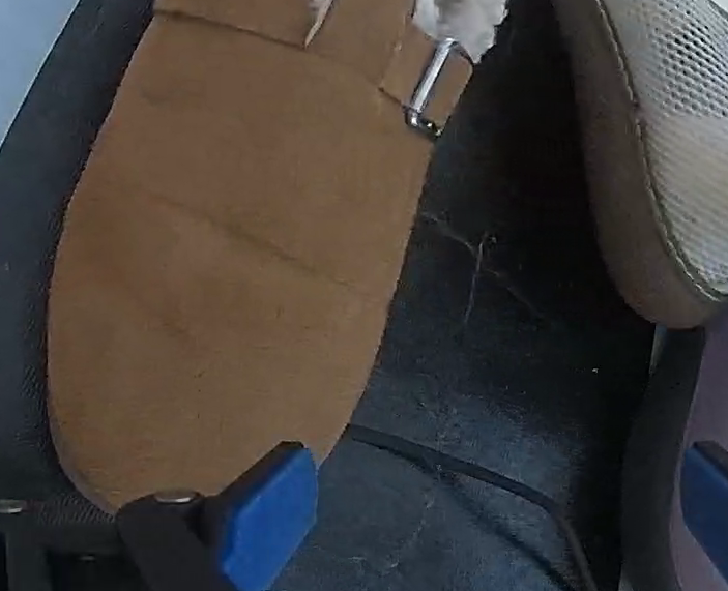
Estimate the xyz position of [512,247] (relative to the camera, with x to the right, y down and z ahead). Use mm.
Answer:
(59, -19, 308)

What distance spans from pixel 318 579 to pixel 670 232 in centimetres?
17.2

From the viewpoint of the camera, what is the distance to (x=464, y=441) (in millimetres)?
279

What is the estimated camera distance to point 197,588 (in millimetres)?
81

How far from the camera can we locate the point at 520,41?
1.074 ft

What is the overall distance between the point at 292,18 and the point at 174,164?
4.3 cm

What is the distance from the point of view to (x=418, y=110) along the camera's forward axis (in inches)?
7.90

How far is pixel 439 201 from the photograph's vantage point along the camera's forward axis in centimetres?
29.2

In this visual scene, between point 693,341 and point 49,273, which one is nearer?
point 49,273

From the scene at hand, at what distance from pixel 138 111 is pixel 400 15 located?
67 millimetres

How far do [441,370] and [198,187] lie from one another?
13.2 cm

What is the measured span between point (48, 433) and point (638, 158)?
0.22 metres

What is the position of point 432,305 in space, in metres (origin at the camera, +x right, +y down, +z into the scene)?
(0.025, 0.004, 0.281)

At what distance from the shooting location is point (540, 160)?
0.32 meters

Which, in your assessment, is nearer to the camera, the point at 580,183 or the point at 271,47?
the point at 271,47

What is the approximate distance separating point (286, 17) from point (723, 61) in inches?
6.69

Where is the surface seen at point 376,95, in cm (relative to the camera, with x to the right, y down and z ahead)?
(0.2, -4.9, 18.7)

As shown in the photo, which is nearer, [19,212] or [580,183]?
[19,212]

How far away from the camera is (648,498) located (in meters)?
0.28

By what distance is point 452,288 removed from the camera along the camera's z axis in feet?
0.94

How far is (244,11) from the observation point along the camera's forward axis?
172 millimetres
